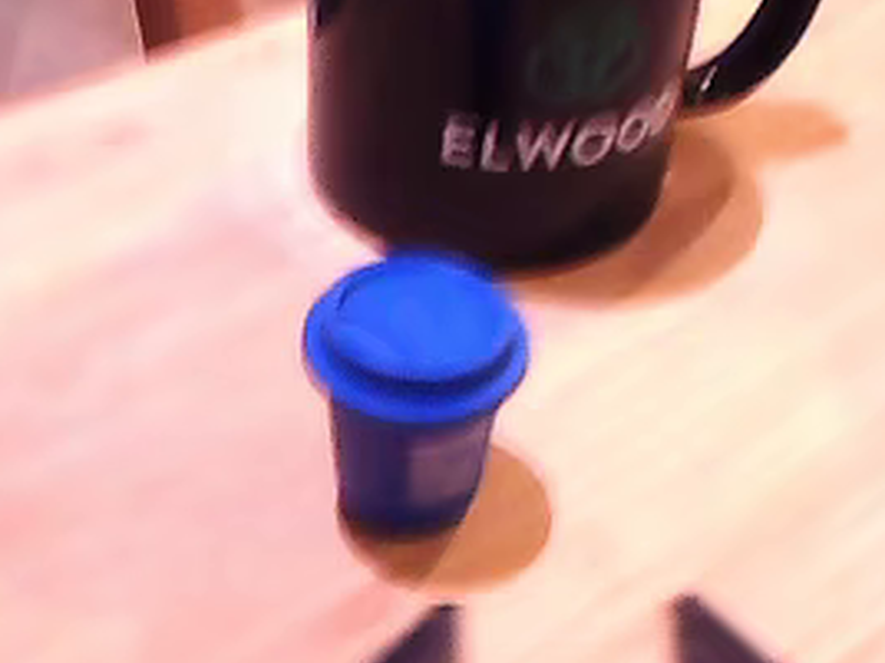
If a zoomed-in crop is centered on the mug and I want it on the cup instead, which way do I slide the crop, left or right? left
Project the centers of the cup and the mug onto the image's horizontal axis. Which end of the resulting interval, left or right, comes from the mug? right
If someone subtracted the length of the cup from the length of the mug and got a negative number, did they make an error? yes
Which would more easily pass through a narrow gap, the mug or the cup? the cup
